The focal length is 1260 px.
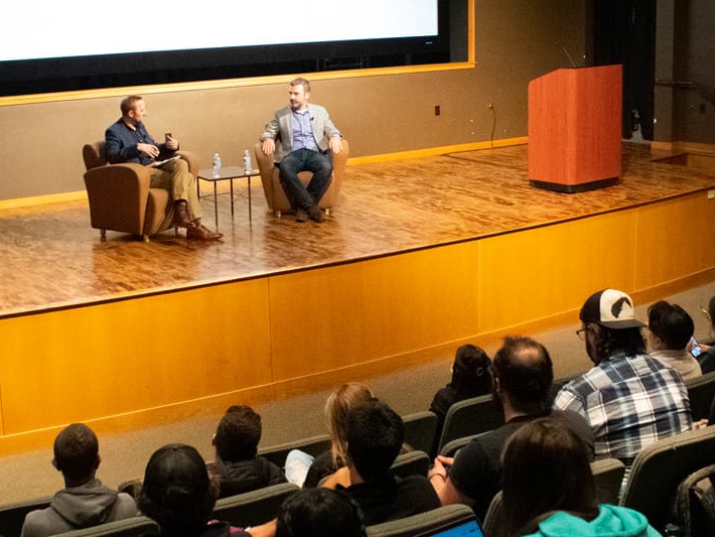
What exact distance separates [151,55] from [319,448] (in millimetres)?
5234

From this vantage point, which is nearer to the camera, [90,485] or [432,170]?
[90,485]

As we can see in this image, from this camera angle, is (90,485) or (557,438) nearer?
(557,438)

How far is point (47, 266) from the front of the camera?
698 cm

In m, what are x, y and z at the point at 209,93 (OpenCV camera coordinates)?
(-1.13, -1.34, 9.59)

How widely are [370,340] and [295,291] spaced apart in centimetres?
56

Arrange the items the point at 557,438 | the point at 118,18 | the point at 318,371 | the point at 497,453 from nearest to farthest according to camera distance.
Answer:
the point at 557,438 → the point at 497,453 → the point at 318,371 → the point at 118,18

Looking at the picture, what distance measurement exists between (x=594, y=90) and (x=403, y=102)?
8.13 ft

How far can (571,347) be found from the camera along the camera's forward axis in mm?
7220

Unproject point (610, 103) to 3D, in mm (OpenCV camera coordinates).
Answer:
(1754, -1143, 8659)

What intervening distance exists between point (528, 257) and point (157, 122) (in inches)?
129

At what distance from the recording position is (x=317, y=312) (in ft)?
22.1

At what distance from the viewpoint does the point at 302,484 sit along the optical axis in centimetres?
402

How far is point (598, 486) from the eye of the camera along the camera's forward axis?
3.09 metres

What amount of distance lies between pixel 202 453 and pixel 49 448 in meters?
0.75

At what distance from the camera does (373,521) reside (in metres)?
3.09

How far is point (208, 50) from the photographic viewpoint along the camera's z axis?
30.8 feet

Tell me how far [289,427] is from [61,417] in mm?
1092

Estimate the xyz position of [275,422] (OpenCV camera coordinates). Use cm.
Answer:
(-40, 76, 624)

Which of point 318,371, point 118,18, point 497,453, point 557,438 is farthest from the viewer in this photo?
point 118,18

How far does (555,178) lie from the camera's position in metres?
8.73

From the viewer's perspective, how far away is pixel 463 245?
7.25m

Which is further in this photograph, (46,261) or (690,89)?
(690,89)
